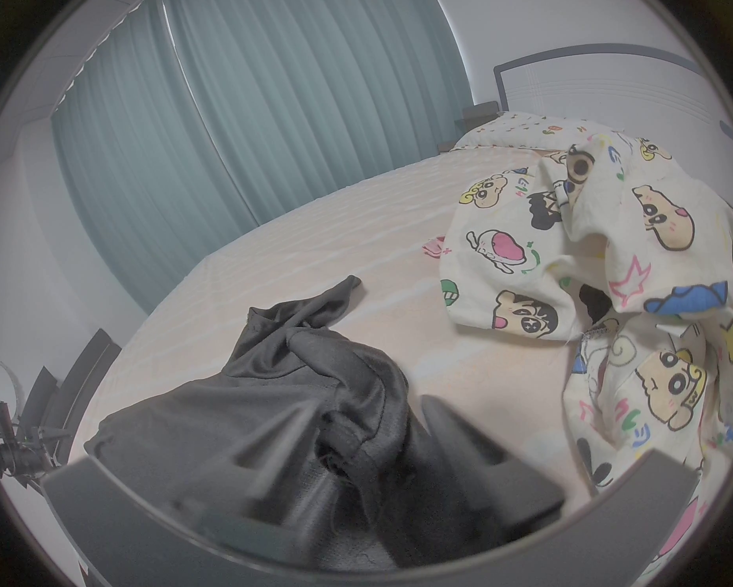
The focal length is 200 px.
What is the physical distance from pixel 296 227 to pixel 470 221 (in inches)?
21.05

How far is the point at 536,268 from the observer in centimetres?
9.6

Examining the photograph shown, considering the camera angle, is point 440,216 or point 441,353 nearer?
point 441,353

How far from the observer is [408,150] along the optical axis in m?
1.166

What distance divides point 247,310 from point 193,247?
1565mm

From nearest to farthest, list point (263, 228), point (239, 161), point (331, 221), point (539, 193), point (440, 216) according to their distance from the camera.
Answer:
1. point (539, 193)
2. point (440, 216)
3. point (331, 221)
4. point (263, 228)
5. point (239, 161)

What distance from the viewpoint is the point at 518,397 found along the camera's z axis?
91 mm

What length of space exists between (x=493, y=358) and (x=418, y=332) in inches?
2.24

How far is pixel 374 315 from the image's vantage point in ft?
0.599

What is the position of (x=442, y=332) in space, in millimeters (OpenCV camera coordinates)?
(57, 28, 145)

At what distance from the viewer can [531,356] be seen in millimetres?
104

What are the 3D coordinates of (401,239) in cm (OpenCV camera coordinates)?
(4.9, -7.5, 27.9)

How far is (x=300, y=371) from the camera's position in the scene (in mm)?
165

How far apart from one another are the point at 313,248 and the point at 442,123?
145.3 centimetres

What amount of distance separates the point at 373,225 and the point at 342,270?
137 millimetres

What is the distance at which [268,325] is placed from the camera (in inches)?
7.25

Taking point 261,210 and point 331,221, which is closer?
point 331,221

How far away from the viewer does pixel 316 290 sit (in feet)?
0.821

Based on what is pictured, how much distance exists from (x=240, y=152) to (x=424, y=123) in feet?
3.878

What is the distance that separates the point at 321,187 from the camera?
3.951 ft

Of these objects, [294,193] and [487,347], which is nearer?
[487,347]

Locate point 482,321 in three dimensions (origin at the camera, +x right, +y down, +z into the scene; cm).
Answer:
(6.8, 1.6, 11.0)

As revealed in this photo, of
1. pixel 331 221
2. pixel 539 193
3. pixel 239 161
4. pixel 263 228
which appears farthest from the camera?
pixel 239 161
